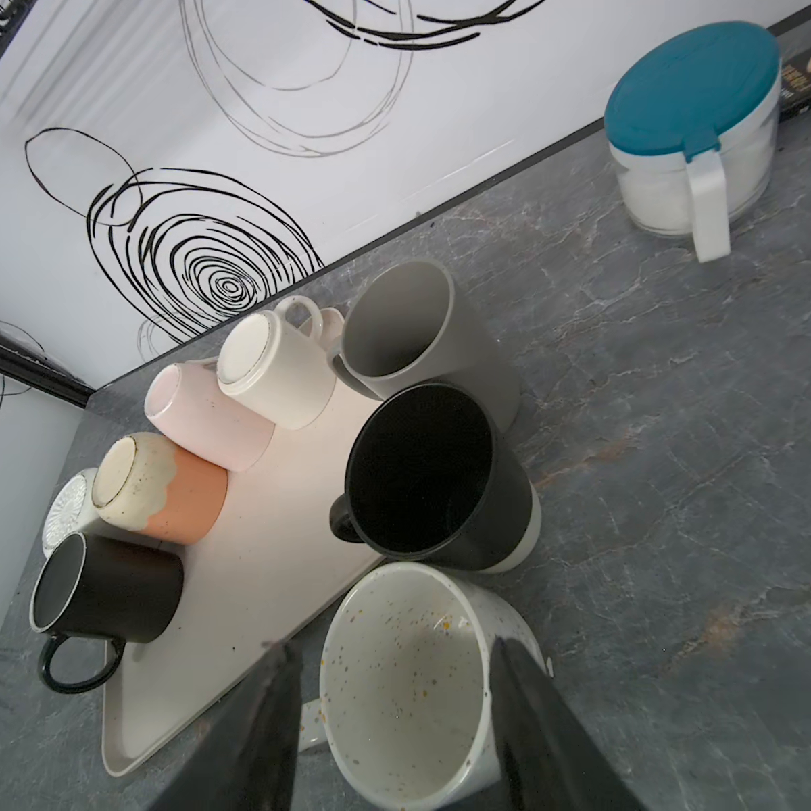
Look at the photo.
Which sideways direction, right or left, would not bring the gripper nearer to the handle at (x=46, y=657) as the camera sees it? right
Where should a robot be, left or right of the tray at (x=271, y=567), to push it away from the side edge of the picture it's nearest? left
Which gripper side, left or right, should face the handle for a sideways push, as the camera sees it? left
